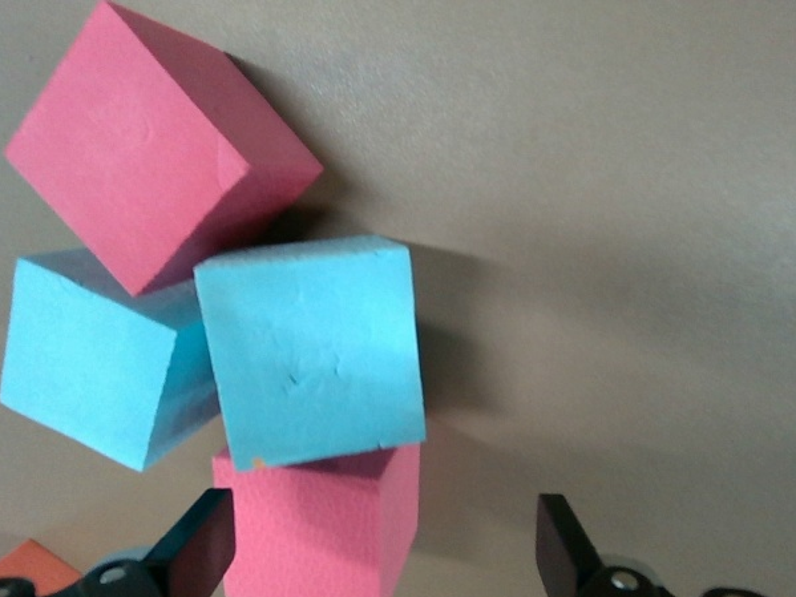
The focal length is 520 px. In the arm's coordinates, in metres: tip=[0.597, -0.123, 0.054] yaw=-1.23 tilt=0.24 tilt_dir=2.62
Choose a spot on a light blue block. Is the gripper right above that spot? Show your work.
Light blue block: pixel (310, 322)
Going straight down, the gripper lands at: (392, 504)
Error right in the image ≈ -0.019 m
Error up in the image ≈ 0.065 m
Image right, in the arm's axes = (cos(yaw), sin(yaw)) = (cos(-1.23), sin(-1.23)) = (0.334, -0.942)
Image up, in the arm's axes = (-sin(yaw), cos(yaw)) = (0.942, 0.334)
Move = error right × image right + error up × image up = -0.019 × (0.334, -0.942) + 0.065 × (0.942, 0.334) = (0.055, 0.040) m
Goal = tip + move = (0.597, -0.123) + (0.055, 0.040) = (0.652, -0.083) m
Length of the move = √(0.055² + 0.040²) = 0.068 m
Lined up (within 0.02 m)? 0.068 ≥ 0.02, so no
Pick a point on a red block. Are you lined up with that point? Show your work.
Red block: pixel (153, 146)
Going straight down, the gripper lands at: (392, 504)
Error right in the image ≈ -0.066 m
Error up in the image ≈ 0.114 m
Image right, in the arm's axes = (cos(yaw), sin(yaw)) = (cos(-1.23), sin(-1.23)) = (0.334, -0.942)
Image up, in the arm's axes = (-sin(yaw), cos(yaw)) = (0.942, 0.334)
Move = error right × image right + error up × image up = -0.066 × (0.334, -0.942) + 0.114 × (0.942, 0.334) = (0.085, 0.100) m
Goal = tip + move = (0.597, -0.123) + (0.085, 0.100) = (0.682, -0.023) m
Length of the move = √(0.085² + 0.100²) = 0.131 m
Lined up (within 0.02 m)? 0.131 ≥ 0.02, so no
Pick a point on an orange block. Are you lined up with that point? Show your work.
Orange block: pixel (29, 561)
Going straight down, the gripper lands at: (392, 504)
Error right in the image ≈ -0.221 m
Error up in the image ≈ -0.093 m
Image right, in the arm's axes = (cos(yaw), sin(yaw)) = (cos(-1.23), sin(-1.23)) = (0.334, -0.942)
Image up, in the arm's axes = (-sin(yaw), cos(yaw)) = (0.942, 0.334)
Move = error right × image right + error up × image up = -0.221 × (0.334, -0.942) + (-0.093) × (0.942, 0.334) = (-0.161, 0.177) m
Goal = tip + move = (0.597, -0.123) + (-0.161, 0.177) = (0.436, 0.054) m
Length of the move = √((-0.161)² + 0.177²) = 0.239 m
Lined up (within 0.02 m)? 0.239 ≥ 0.02, so no
